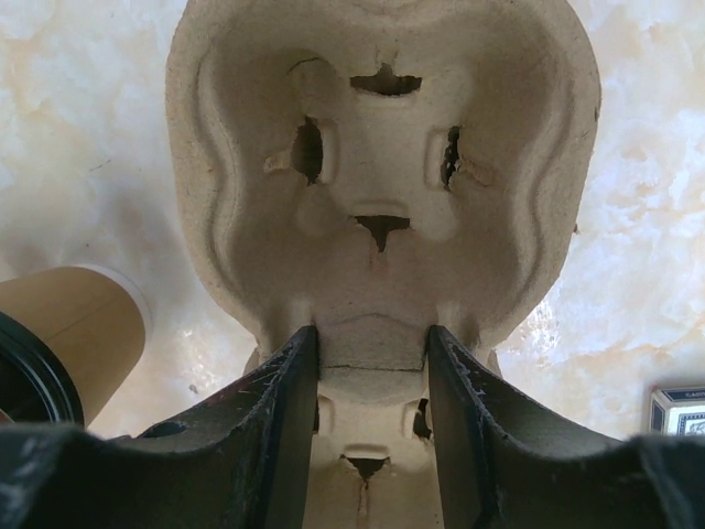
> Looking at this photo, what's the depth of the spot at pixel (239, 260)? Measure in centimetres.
Estimated at 13.6 cm.
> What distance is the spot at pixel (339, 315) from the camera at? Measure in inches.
Maybe 5.6 in.
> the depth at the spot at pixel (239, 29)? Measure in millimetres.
Estimated at 112 mm.
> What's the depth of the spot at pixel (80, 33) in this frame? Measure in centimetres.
22.6 cm from the camera.
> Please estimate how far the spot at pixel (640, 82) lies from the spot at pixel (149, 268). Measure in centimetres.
approx 25.8 cm
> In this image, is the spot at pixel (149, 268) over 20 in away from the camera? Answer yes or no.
No
